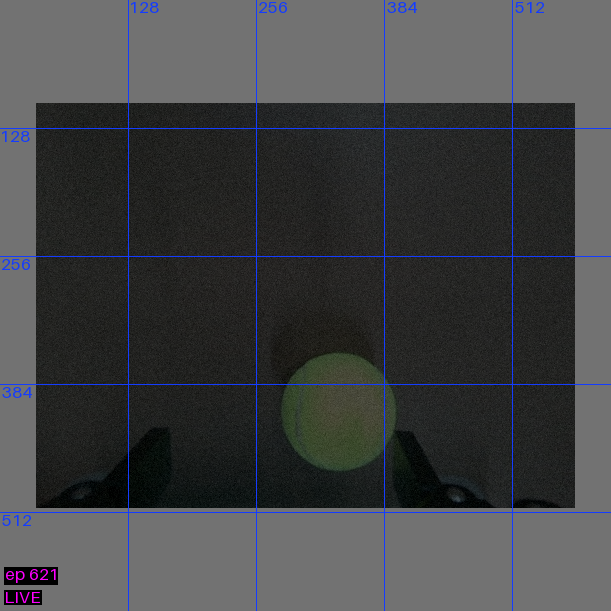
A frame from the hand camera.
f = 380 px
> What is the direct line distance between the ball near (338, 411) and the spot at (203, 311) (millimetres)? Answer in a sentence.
distance from the ball near (338, 411) to the spot at (203, 311) is roughly 109 millimeters
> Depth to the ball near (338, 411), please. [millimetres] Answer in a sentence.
The ball near (338, 411) lies at roughly 189 millimeters from the camera.
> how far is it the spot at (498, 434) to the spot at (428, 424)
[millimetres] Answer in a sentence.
The actual distance between the spot at (498, 434) and the spot at (428, 424) is close to 52 millimeters.
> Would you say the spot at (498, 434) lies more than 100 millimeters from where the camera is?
yes
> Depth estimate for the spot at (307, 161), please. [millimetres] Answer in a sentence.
The camera sees the spot at (307, 161) at a depth of 227 millimeters.
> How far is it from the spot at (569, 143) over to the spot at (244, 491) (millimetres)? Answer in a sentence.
The direct distance between the spot at (569, 143) and the spot at (244, 491) works out to 313 millimeters.
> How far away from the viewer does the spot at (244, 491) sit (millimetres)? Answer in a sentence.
From the viewpoint of this photo, the spot at (244, 491) is 268 millimeters away.
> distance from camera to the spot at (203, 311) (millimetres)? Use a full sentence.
The camera's distance to the spot at (203, 311) comes out to 242 millimeters.
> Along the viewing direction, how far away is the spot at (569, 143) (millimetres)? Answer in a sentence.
The estimated depth of the spot at (569, 143) from the camera is 230 millimeters.
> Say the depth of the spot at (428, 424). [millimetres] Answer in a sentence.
The distance between the lens and the spot at (428, 424) is 264 millimeters.
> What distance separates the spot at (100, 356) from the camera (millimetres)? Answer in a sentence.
The range from the camera to the spot at (100, 356) is 246 millimeters.
